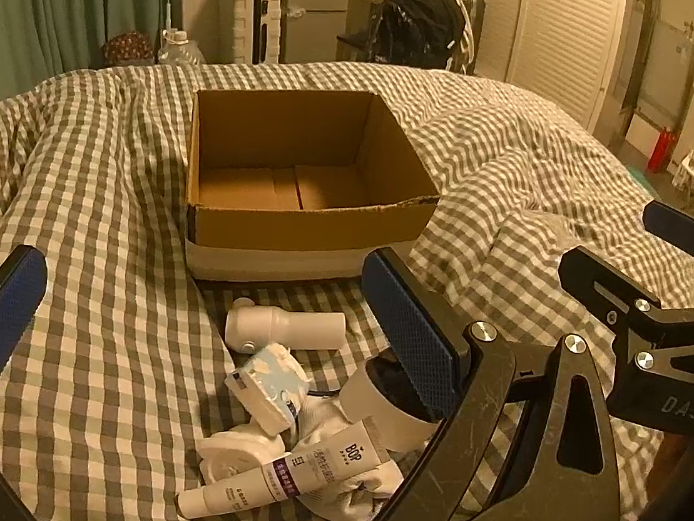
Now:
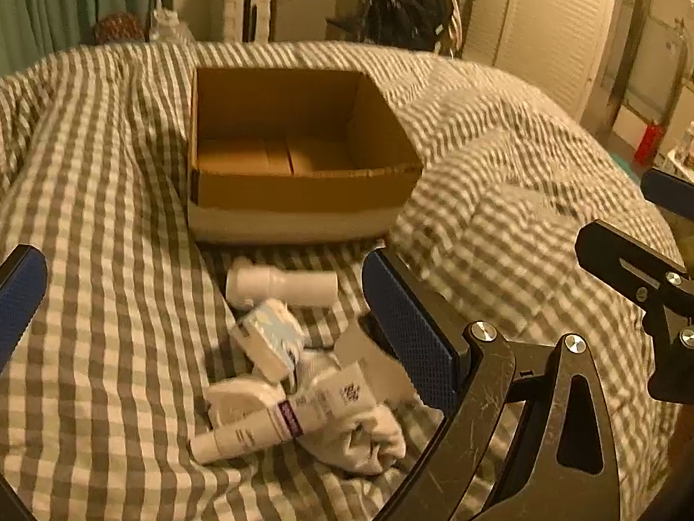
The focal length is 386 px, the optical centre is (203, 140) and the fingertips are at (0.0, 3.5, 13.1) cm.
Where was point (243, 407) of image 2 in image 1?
[237, 464]
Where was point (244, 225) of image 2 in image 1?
[246, 263]
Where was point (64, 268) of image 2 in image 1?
[48, 313]
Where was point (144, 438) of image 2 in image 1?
[127, 494]
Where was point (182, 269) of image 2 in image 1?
[178, 310]
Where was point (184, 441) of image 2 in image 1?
[171, 496]
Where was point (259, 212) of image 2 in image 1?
[262, 250]
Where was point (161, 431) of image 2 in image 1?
[147, 487]
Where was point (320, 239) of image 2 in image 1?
[329, 276]
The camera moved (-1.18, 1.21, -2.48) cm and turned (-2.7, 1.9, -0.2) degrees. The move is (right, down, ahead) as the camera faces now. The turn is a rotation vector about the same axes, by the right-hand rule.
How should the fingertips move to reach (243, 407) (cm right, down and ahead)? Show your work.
In image 1: (237, 464)
Lens distortion: too large to triangulate
Estimated depth ≈ 19.9 cm
Right of the camera ≈ 2.5 cm
Down from the camera ≈ 16.8 cm
Offset = (right, down, depth) - fingertips = (2.5, 16.8, 19.9) - (0.0, 3.5, 13.1) = (2.5, 13.3, 6.8) cm
Between the fingers? no
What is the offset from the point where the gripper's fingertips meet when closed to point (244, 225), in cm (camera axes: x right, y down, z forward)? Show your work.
In image 1: (246, 263)
Lens distortion: too large to triangulate
Estimated depth ≈ 34.3 cm
Right of the camera ≈ 3.7 cm
Down from the camera ≈ 7.7 cm
Offset = (right, down, depth) - fingertips = (3.7, 7.7, 34.3) - (0.0, 3.5, 13.1) = (3.7, 4.2, 21.2) cm
Between the fingers? no
